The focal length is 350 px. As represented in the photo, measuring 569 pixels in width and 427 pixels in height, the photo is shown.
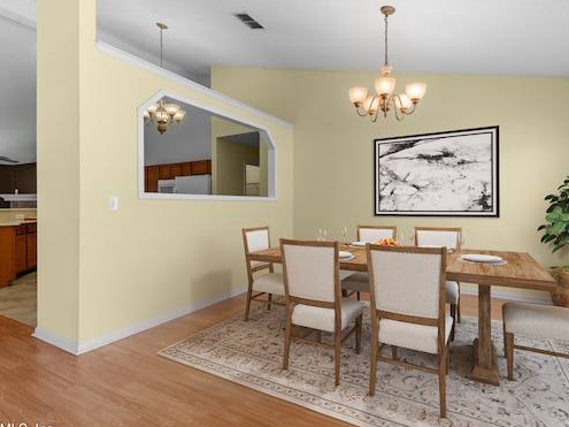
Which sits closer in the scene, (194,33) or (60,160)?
(60,160)

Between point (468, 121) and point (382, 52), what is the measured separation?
1380 mm

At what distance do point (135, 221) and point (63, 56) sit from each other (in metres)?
1.42

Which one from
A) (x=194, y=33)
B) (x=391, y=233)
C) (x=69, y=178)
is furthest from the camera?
(x=194, y=33)

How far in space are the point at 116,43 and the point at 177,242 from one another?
358 centimetres

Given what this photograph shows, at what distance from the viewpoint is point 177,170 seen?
8.26 m

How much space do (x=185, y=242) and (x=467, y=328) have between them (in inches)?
111

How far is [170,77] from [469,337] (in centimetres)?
357

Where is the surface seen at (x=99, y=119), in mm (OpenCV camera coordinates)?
(-1474, -756, 2791)

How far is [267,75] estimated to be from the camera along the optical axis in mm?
5538

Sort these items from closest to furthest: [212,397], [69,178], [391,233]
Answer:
1. [212,397]
2. [69,178]
3. [391,233]

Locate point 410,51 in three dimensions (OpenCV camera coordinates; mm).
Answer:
(1390, -1778, 3695)

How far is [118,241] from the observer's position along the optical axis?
297 centimetres

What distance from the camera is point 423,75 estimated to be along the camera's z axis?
440 centimetres

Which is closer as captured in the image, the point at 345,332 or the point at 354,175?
the point at 345,332

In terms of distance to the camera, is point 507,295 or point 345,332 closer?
point 345,332

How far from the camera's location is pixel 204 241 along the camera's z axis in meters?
3.85

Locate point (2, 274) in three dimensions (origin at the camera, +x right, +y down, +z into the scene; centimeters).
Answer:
(-385, 83, 489)

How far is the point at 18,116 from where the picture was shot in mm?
7966

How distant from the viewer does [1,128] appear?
8208mm

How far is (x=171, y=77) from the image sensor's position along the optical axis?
332cm

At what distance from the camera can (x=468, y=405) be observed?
1.94 meters

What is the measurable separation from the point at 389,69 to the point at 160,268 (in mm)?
2764
